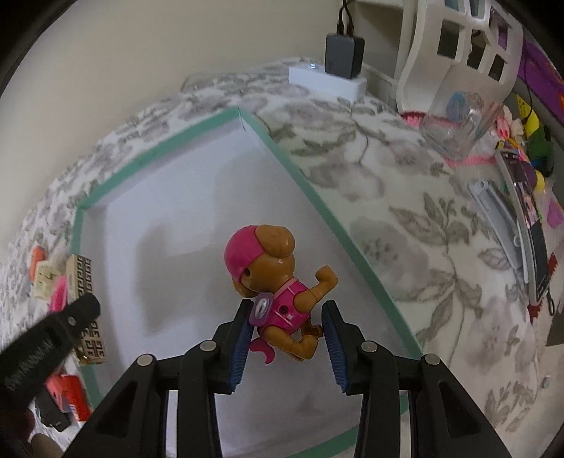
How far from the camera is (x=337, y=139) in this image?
0.205 metres

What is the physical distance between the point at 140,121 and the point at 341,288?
0.421 m

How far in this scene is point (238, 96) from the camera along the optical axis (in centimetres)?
26.5

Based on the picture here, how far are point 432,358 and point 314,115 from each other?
263 millimetres

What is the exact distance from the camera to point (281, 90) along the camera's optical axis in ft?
0.861

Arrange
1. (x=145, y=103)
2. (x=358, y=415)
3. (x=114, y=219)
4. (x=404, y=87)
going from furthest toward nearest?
(x=145, y=103)
(x=404, y=87)
(x=114, y=219)
(x=358, y=415)

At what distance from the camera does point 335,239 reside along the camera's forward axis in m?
0.155

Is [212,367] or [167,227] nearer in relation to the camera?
[212,367]

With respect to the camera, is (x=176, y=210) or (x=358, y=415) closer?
(x=358, y=415)

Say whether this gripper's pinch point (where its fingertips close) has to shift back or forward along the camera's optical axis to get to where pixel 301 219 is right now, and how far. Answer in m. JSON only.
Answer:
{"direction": "forward", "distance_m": 0.035}

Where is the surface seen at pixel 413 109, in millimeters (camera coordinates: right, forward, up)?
(192, 233, 209)

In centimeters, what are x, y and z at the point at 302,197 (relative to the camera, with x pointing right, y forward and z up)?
(1.3, 17.2, 4.1)

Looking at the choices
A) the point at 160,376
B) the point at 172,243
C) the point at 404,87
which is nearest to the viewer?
the point at 160,376

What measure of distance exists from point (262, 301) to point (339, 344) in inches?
1.63

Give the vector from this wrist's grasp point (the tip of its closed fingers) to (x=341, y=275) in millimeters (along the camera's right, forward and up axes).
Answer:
(37, 15, 18)

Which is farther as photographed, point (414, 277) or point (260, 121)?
point (260, 121)

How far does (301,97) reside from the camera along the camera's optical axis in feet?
0.817

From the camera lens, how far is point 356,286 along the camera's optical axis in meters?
0.140

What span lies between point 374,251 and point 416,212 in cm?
5.9

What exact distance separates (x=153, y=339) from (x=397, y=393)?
0.532 ft

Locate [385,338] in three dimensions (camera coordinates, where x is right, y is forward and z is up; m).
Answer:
(0.066, 0.124, -0.060)

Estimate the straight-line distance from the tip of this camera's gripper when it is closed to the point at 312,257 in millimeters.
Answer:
41

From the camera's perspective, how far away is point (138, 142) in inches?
9.72

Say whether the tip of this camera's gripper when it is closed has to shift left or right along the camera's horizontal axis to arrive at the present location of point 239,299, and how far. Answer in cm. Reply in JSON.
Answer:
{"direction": "left", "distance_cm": 3.3}

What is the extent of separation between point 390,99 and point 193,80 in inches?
15.55

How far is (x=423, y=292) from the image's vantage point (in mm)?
136

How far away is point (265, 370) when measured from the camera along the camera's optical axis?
123mm
